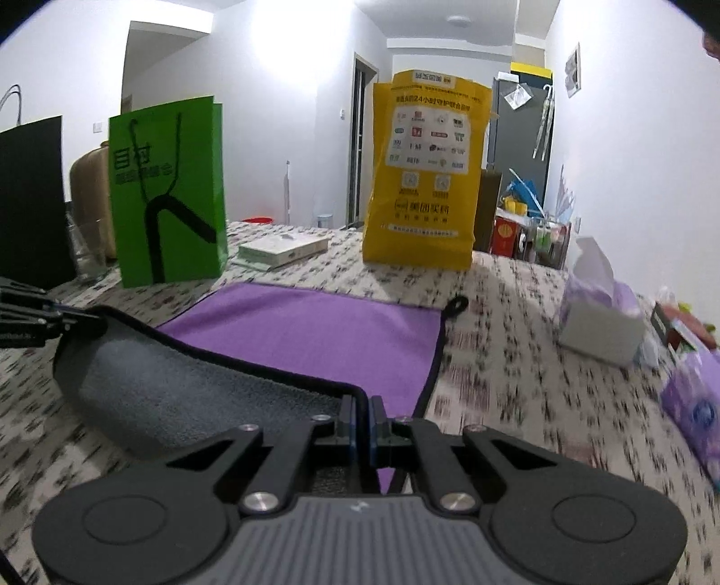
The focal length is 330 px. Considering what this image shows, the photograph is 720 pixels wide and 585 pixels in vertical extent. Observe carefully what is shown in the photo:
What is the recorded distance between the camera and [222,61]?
7.820ft

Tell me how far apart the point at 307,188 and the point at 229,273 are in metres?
2.603

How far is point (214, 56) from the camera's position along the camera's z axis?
2.365 m

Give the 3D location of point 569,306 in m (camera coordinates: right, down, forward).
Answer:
(0.227, -0.020, 0.318)

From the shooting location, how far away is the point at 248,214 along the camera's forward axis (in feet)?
10.067

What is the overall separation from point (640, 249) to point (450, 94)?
0.894 meters

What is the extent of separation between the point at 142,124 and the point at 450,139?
444 millimetres

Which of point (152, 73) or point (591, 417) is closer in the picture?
point (591, 417)

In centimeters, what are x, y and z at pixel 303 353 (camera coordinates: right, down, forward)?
(-5.3, 2.6, 30.1)

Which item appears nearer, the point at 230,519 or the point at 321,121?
the point at 230,519

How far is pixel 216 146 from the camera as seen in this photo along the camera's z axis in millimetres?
404

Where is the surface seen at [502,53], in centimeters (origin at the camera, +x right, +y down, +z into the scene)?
(184.6, -355.7, 301.5)

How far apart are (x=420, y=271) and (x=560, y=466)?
0.476m

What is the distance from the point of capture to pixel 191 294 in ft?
1.363

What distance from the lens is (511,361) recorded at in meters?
0.309

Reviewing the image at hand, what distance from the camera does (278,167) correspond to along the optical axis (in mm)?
2775

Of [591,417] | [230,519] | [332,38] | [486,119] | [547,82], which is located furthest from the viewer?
[332,38]

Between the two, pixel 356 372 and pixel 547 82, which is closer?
pixel 356 372

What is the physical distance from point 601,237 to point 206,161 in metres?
1.504

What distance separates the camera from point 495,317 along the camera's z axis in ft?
1.295

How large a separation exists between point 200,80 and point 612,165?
3690 millimetres

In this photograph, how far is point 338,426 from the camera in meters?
0.099

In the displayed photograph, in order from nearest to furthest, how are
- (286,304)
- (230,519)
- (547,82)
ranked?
(230,519)
(286,304)
(547,82)
